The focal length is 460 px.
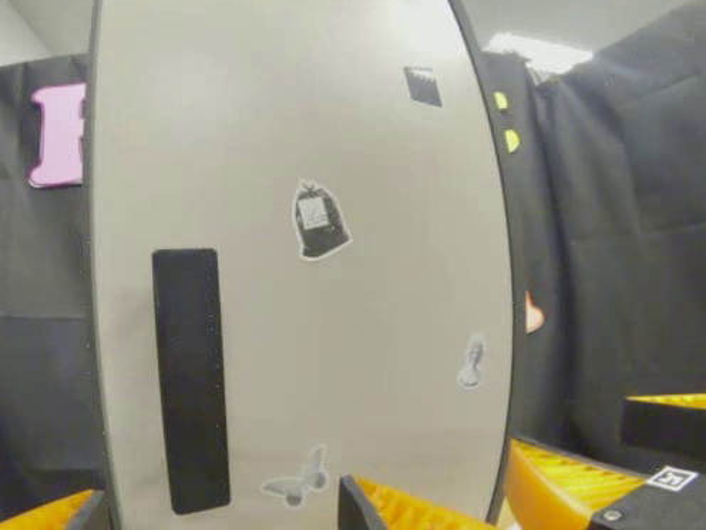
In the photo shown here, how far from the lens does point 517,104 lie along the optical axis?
128.0 centimetres

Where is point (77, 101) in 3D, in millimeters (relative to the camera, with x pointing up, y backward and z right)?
(507, -978, -706)

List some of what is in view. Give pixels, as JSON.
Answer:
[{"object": "closed cabinet door", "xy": [291, 301]}]

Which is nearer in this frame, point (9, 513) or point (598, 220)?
point (9, 513)

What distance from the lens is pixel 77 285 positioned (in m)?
0.887

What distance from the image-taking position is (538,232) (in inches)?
45.87

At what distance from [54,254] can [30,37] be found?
2.270m

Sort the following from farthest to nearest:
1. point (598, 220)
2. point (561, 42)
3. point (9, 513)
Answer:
point (561, 42) > point (598, 220) > point (9, 513)

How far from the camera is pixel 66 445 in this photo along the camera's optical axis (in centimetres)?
80.4

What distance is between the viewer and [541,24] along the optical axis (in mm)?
2543

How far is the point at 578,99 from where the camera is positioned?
1.265m

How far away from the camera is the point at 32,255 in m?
0.862

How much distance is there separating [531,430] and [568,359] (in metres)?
0.215

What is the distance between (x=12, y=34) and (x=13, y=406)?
7.870 feet

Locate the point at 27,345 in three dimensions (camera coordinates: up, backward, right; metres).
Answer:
(-0.219, -0.811, -0.708)

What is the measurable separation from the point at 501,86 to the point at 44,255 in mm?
1415

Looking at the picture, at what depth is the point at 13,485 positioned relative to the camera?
739 millimetres

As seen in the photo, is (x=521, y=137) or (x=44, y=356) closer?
(x=44, y=356)
